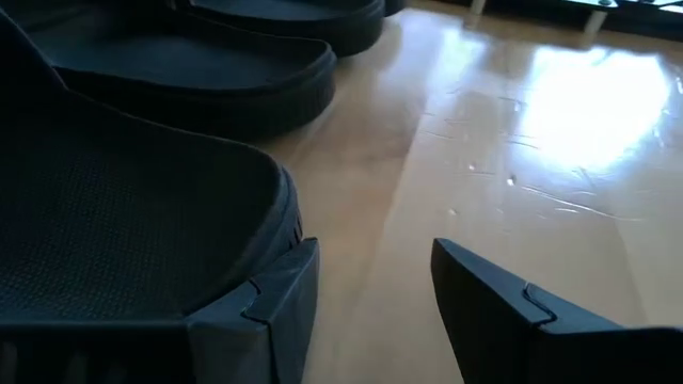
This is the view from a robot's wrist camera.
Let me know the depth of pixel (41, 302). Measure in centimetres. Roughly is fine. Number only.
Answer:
9
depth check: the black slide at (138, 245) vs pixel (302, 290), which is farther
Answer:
black slide at (138, 245)
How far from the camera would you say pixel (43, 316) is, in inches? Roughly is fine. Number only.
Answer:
4
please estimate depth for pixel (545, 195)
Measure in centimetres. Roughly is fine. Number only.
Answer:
16
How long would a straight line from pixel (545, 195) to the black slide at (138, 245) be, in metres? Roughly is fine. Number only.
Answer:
0.16
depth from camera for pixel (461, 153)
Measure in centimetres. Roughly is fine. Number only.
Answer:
18
